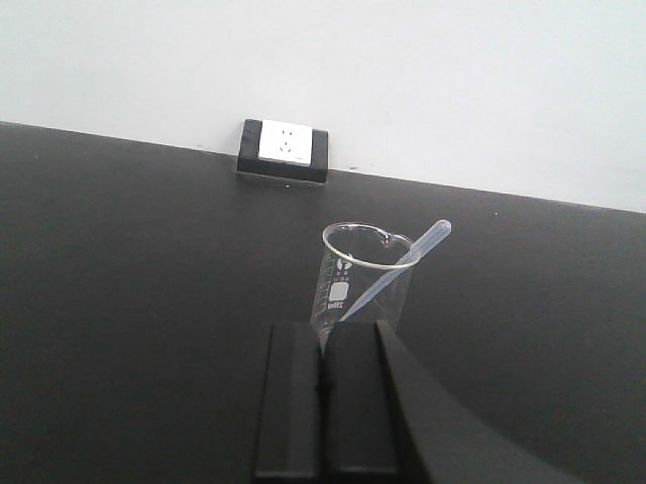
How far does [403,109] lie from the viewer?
86.5 cm

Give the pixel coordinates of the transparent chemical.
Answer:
(407, 263)

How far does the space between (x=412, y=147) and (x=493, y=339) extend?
49.2cm

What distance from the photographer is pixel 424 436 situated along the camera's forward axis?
0.243ft

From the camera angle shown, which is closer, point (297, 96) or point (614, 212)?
point (297, 96)

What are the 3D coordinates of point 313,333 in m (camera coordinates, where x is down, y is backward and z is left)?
(0.024, -0.113, 0.002)

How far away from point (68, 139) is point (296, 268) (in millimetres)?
494

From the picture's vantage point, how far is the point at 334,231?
1.317 ft

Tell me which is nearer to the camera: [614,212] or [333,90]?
[333,90]

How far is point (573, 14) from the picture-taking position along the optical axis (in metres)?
0.827

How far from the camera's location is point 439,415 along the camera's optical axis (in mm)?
80

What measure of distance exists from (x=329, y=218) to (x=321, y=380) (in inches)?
23.05

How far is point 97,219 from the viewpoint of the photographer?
1.825ft

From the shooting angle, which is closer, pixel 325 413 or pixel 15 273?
pixel 325 413

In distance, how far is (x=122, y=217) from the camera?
0.573m

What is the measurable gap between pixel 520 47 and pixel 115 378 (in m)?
0.796

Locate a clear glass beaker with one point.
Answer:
(343, 287)

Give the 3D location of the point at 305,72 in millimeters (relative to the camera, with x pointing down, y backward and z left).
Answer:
(-258, -831, 29)

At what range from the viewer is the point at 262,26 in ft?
2.630
